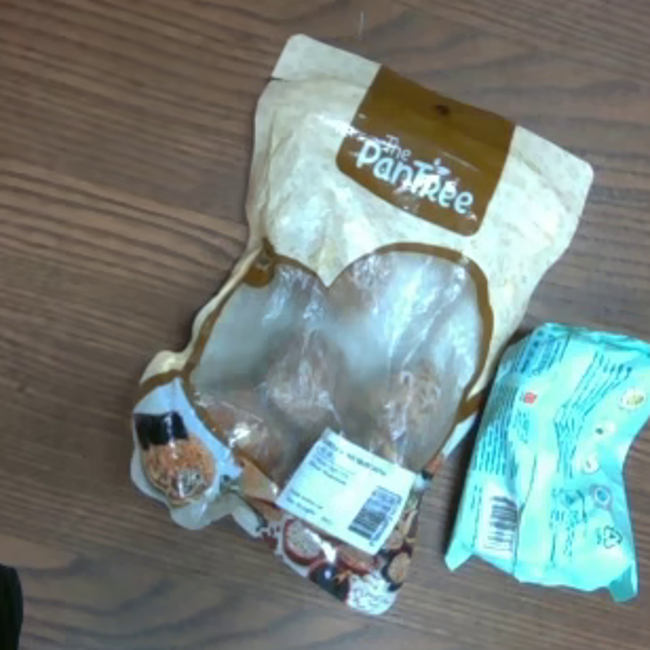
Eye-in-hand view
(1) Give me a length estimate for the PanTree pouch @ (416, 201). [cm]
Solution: My estimate is 20.9cm.
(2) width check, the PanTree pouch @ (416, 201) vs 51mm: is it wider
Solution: Yes
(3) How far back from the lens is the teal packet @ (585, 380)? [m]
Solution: About 0.290m.
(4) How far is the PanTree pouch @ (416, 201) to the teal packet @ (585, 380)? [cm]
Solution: approx 10.4cm
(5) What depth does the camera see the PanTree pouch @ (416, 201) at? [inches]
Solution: Around 11.5in.
